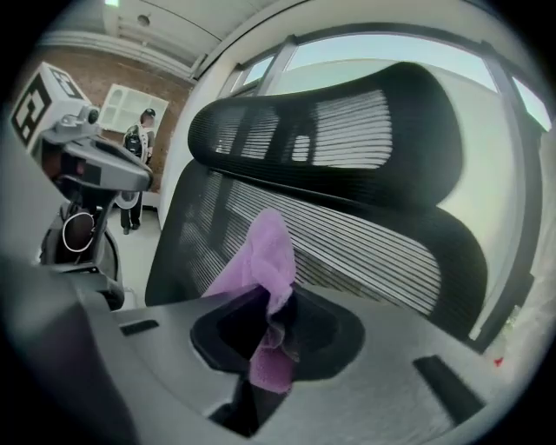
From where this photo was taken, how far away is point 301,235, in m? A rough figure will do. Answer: About 0.15 metres
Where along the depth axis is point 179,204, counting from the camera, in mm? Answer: About 281 millimetres
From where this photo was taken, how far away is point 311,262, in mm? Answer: About 140 millimetres
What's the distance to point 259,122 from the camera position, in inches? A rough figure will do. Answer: About 8 inches
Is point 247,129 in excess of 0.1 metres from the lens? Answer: Yes
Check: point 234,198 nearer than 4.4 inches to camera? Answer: No
